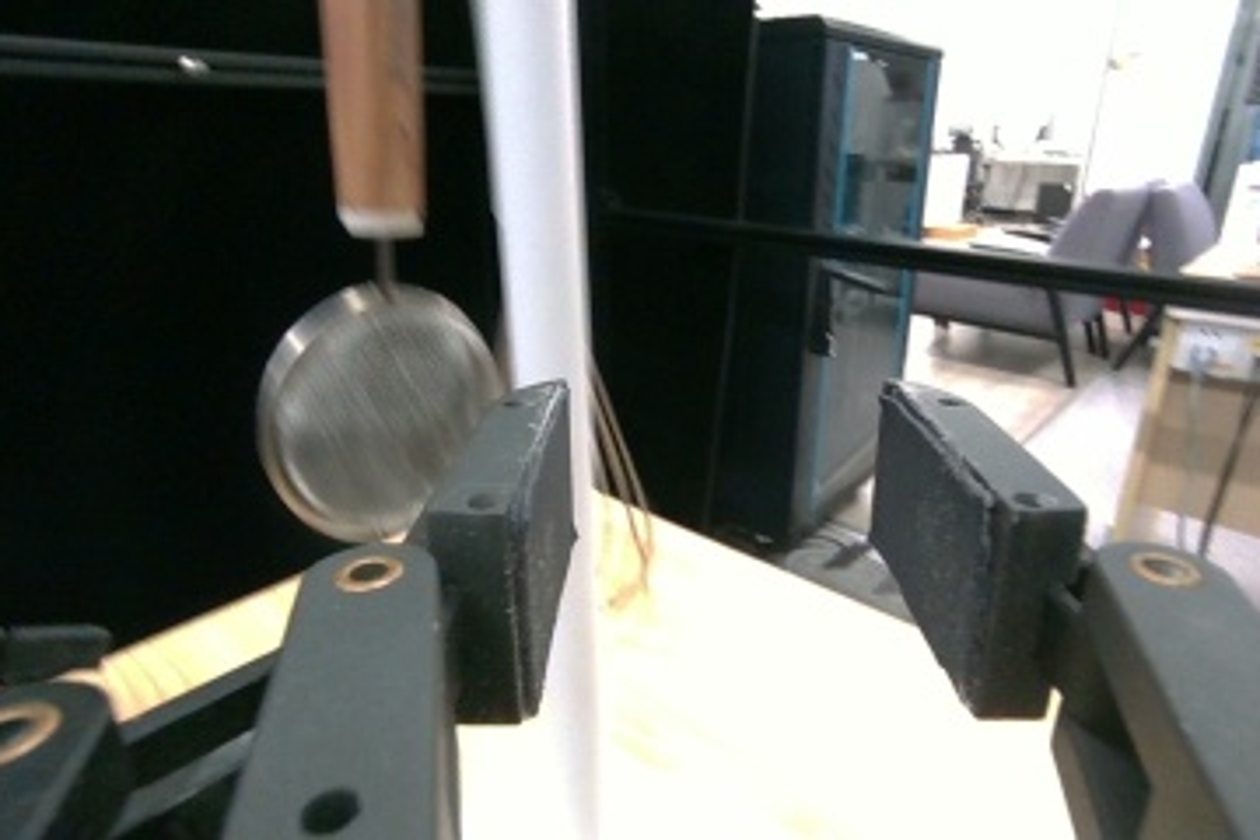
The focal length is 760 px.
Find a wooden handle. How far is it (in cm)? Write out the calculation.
Pixel: (386, 99)
Endpoints: (329, 119), (420, 117)
Size in pixels = √((420 - 329)² + (119 - 117)²) = 91 px
True size ≈ 2.0 cm
Depth = focal length · true size / size in pixels = 760 · 2.0 / 91 = 16.7 cm
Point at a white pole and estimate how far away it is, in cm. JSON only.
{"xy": [551, 187], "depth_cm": 17.3}
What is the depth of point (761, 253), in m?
1.525
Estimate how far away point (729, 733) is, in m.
0.422
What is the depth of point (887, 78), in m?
1.591
